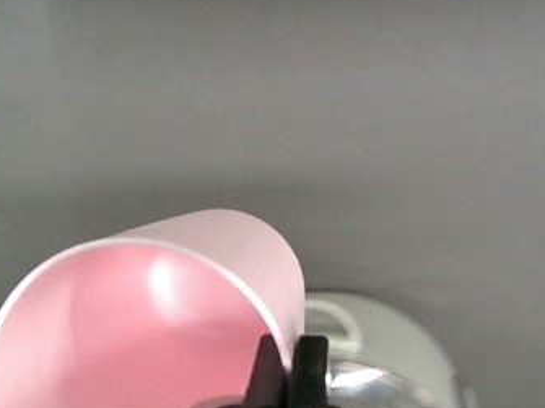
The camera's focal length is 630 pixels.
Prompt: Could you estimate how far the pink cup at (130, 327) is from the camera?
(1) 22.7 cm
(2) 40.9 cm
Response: (1)

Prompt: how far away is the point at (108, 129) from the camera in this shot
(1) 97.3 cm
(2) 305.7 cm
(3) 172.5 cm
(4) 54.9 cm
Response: (4)

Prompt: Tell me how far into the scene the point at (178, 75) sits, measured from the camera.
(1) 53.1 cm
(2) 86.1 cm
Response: (1)

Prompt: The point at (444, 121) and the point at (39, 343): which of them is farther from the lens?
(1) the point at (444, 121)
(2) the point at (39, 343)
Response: (1)

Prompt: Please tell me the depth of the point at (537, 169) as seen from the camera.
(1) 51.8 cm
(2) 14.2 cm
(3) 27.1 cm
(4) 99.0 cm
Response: (1)

